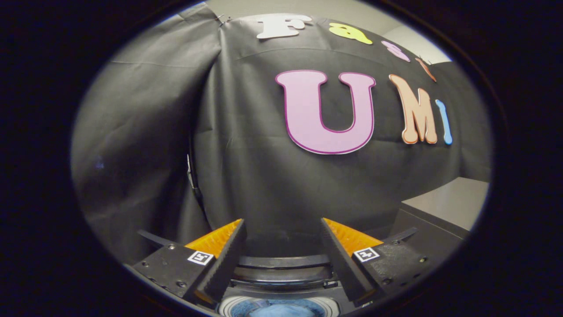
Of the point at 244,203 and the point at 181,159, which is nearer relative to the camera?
the point at 181,159

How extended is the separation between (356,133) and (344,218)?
0.31 metres

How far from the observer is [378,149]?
377 millimetres

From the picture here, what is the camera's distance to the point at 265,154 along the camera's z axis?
0.41m

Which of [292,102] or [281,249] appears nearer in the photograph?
[292,102]

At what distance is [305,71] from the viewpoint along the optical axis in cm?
34.7

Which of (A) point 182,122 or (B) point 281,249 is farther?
(B) point 281,249

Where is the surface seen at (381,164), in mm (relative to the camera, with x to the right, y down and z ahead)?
(301, 0, 384)

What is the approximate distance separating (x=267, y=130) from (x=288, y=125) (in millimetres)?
62

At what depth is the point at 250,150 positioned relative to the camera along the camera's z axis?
0.41 meters

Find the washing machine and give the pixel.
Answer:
(281, 275)

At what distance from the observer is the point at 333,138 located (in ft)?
1.26

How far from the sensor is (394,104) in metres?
0.34

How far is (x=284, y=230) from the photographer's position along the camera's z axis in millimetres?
441

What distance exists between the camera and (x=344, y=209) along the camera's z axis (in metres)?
0.41

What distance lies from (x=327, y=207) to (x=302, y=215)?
86 millimetres

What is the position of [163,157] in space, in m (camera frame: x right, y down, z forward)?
(-0.270, -0.018, 0.232)

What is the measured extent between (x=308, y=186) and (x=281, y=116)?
24.4 cm
